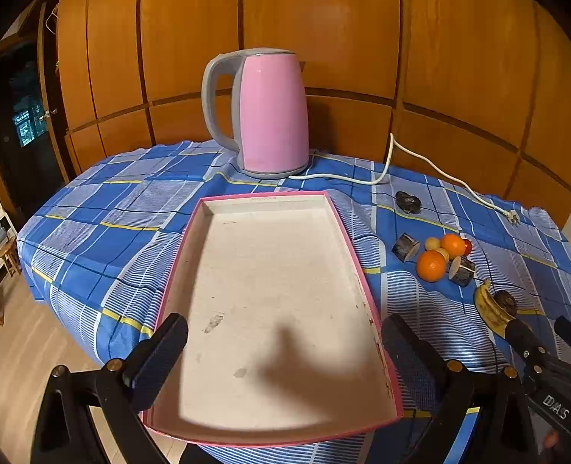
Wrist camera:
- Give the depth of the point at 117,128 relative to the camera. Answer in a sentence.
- That's 69.1 centimetres.
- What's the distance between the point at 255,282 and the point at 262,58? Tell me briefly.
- Roughly 34.1 centimetres in a straight line.
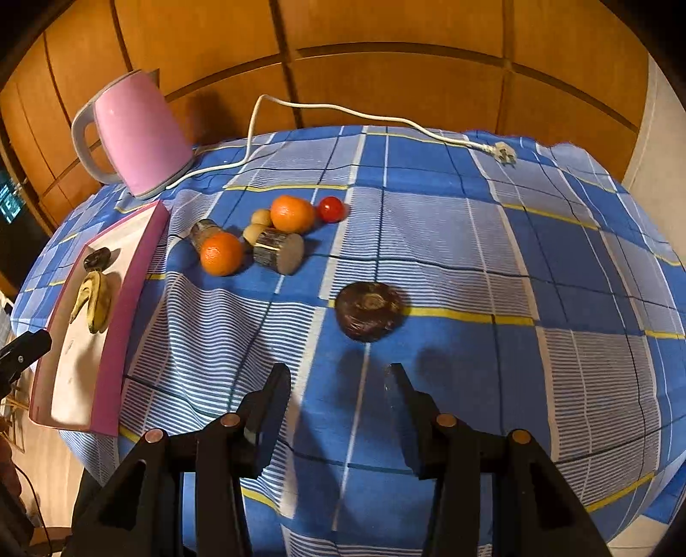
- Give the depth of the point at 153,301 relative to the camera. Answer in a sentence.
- That's 21.3 centimetres.
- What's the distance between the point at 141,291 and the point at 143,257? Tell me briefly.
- Roughly 4.0 centimetres in a straight line.
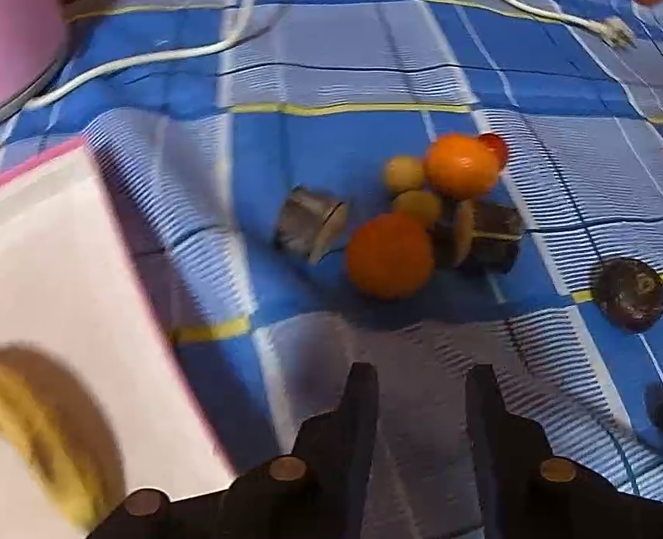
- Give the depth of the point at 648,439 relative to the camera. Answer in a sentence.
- That's 18.5 centimetres.
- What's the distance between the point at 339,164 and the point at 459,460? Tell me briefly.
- Roughly 17.4 centimetres in a straight line.
